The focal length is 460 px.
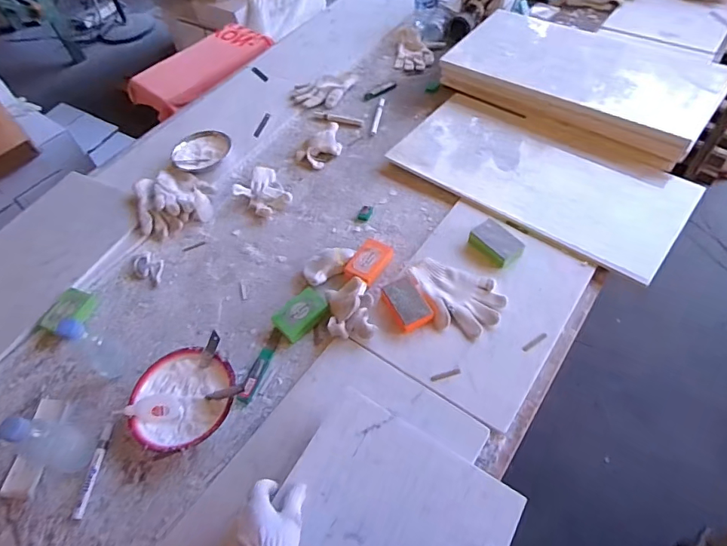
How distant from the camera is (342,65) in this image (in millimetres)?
1395

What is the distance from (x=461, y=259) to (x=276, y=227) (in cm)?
41.7

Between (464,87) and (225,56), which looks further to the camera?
(225,56)

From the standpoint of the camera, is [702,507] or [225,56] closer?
[702,507]

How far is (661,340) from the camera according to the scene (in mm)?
1651

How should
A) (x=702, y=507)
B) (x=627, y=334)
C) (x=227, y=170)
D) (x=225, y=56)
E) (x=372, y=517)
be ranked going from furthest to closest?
(x=225, y=56)
(x=627, y=334)
(x=702, y=507)
(x=227, y=170)
(x=372, y=517)

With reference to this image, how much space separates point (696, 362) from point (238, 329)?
159.7cm

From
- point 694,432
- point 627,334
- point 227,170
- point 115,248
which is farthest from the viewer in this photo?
point 627,334

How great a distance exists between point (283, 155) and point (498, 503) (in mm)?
923

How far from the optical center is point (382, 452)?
0.675 m

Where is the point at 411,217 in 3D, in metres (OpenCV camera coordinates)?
(0.105, -0.121, 0.997)

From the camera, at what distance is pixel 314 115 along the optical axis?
4.117 feet

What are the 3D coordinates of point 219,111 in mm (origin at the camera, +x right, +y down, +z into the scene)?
(-405, -452, 1282)

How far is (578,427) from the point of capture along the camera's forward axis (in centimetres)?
151.5

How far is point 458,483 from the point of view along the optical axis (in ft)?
2.160

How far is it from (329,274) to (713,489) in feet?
4.344

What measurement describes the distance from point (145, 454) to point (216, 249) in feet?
1.438

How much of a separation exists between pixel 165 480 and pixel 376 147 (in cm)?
85.5

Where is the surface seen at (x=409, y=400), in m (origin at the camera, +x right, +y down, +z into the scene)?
(0.076, 0.209, 0.750)

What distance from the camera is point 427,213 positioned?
3.285ft

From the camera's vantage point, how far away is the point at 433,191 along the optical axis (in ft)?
3.414

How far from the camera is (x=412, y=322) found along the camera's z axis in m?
0.803

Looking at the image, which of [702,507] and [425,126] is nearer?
[425,126]
